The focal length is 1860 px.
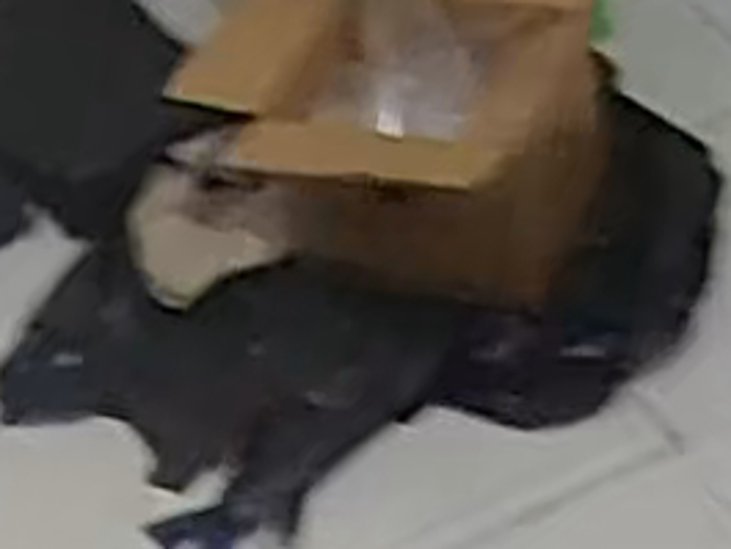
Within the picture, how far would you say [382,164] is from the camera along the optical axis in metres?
1.814

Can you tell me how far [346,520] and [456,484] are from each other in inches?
4.43

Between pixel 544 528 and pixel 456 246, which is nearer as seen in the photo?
pixel 544 528

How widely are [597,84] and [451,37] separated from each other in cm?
17.4

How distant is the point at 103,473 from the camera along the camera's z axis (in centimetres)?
185.1

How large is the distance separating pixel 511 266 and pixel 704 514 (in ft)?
1.266

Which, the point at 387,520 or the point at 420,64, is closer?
the point at 387,520

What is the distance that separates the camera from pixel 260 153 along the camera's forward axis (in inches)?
70.90

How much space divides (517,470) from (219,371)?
337 mm

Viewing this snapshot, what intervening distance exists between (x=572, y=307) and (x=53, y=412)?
550 millimetres

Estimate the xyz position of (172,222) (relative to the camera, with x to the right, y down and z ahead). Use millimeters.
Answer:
(-214, -58, 2073)

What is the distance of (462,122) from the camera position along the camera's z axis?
201.6 cm

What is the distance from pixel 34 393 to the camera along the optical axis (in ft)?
6.413

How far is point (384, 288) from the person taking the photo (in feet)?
6.564

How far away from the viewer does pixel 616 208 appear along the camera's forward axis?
6.349ft

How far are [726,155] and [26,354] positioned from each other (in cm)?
79.1

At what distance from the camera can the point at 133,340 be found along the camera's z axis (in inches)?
77.92

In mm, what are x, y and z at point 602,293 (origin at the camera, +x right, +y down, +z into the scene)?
(239, 19, 1858)

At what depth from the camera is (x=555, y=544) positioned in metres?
1.741

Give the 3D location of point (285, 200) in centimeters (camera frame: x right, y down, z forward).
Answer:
(-8.6, -8.0, 200.7)
